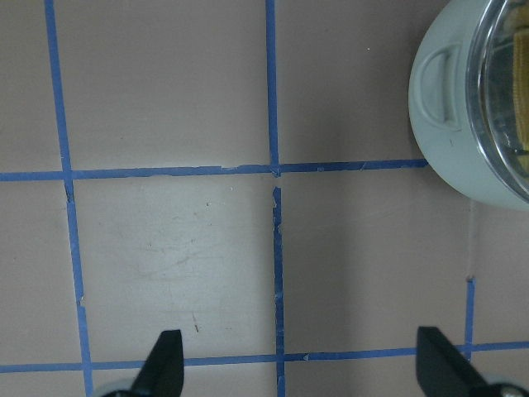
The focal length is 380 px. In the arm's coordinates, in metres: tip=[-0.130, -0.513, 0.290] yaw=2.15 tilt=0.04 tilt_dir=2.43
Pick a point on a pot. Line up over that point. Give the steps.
Pot: pixel (451, 125)
Where the gripper would land: (269, 222)
Gap right in the image ≈ 0.152 m
Gap up in the image ≈ 0.101 m
Image right, in the arm's axes = (cos(yaw), sin(yaw)) = (cos(2.15), sin(2.15)) = (-0.547, 0.837)
Image up, in the arm's axes = (-sin(yaw), cos(yaw)) = (-0.837, -0.547)
Move = gap right × image right + gap up × image up = 0.152 × (-0.547, 0.837) + 0.101 × (-0.837, -0.547) = (-0.168, 0.072) m
Goal = tip + move = (-0.130, -0.513) + (-0.168, 0.072) = (-0.298, -0.441) m
Distance to move = √((-0.168)² + 0.072²) = 0.183 m
Lined up before the move (within 0.02 m)? 0.183 ≥ 0.02, so no
